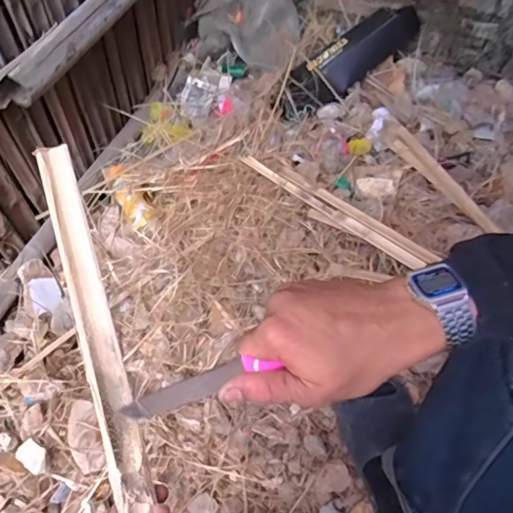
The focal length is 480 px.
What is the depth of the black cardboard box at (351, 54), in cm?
111.7
